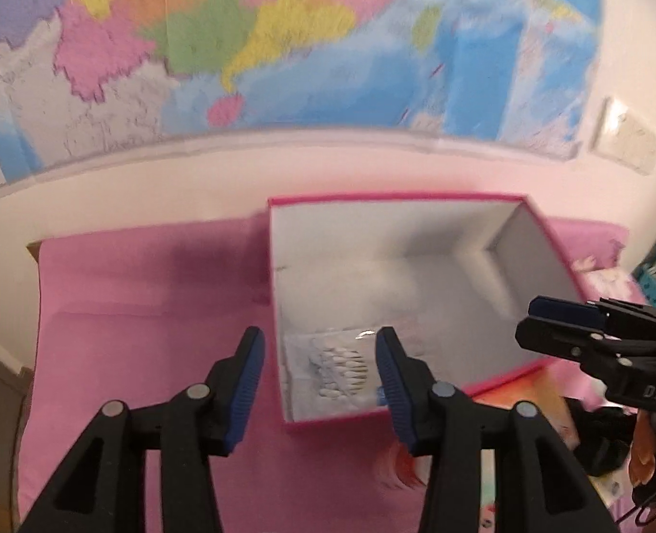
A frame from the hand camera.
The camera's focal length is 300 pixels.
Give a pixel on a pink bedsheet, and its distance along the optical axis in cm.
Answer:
[139, 305], 28.5 centimetres
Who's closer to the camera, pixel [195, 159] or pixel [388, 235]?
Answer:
pixel [195, 159]
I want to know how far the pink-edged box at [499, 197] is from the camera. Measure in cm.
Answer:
27.9 centimetres
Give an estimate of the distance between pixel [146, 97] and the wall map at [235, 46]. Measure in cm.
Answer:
9.4 centimetres
